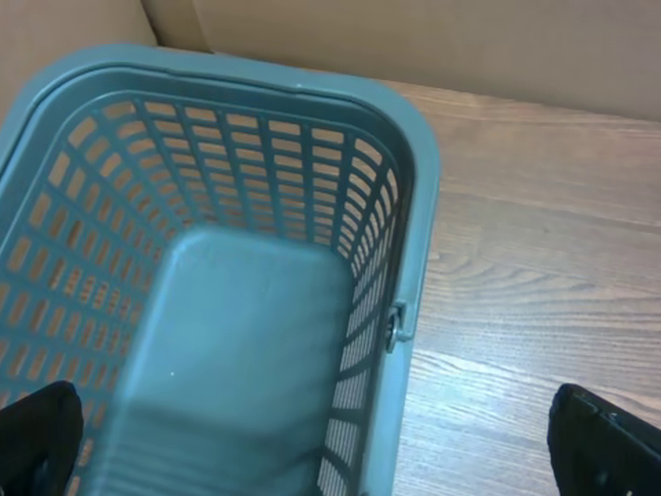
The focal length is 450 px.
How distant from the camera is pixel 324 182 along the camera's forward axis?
1.358 ft

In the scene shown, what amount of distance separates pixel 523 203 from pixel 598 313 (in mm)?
159

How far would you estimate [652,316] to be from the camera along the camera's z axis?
536mm

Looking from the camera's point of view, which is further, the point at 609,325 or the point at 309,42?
the point at 309,42

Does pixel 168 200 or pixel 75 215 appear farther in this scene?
pixel 168 200

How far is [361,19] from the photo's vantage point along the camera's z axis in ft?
1.965

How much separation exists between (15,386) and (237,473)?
232mm

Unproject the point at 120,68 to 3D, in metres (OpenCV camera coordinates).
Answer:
(-0.143, -0.122, 0.296)

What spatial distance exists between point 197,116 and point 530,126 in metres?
0.471

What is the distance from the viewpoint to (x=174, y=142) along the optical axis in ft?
1.397

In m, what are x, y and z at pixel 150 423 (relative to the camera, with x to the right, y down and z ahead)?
(-0.195, 0.190, 0.473)

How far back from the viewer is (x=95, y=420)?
449 millimetres

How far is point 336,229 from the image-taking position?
0.471 meters

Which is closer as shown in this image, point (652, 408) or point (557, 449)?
point (557, 449)

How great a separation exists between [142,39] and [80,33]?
0.555 feet

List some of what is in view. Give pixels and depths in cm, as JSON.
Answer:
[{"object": "grey-blue plastic basket", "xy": [402, 179], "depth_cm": 28.6}]

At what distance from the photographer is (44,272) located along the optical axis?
13.09 inches

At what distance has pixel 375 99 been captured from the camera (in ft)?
0.922
